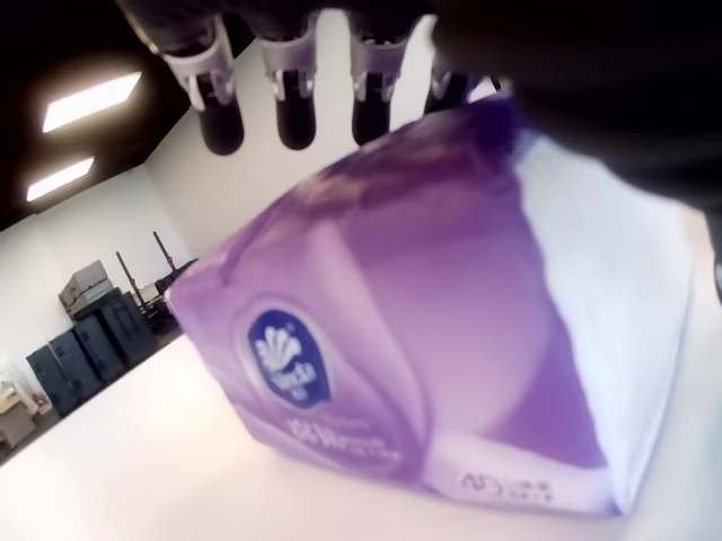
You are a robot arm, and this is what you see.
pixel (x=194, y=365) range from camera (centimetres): 34.1
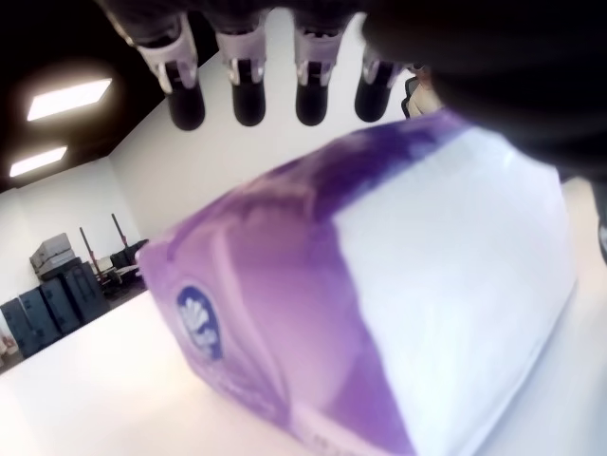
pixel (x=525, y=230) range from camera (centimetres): 8.3
